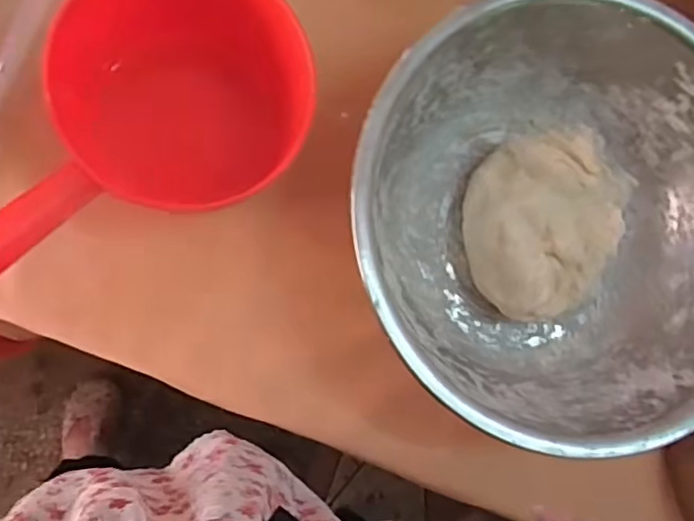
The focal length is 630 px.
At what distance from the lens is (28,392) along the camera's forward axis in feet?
3.54

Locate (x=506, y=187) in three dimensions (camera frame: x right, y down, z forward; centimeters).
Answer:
(13.2, -6.0, 54.3)

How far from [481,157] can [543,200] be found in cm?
7.3

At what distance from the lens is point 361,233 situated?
44.0 centimetres

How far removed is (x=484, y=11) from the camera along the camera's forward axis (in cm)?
47.2

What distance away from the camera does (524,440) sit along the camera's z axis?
0.44 m

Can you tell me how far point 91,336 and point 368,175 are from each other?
248 mm

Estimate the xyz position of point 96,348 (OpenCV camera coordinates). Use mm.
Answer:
(-197, 69, 477)

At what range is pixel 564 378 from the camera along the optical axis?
1.785 ft

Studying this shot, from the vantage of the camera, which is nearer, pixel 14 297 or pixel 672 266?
pixel 14 297

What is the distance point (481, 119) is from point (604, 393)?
0.834 feet

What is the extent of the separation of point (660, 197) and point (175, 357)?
448mm

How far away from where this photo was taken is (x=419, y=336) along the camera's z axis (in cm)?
51.8

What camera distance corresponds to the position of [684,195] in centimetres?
57.4

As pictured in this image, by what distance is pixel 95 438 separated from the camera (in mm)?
1046

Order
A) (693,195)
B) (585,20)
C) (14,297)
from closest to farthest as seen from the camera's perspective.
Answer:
(14,297)
(585,20)
(693,195)

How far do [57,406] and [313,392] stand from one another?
0.80 m

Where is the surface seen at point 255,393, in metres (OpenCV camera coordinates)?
(-0.073, 0.107, 0.494)

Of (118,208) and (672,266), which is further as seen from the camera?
(672,266)

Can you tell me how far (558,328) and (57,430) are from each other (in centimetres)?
92.3

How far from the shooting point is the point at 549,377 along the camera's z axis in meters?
0.55

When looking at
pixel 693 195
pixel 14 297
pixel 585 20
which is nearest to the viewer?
pixel 14 297

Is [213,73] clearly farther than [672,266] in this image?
No
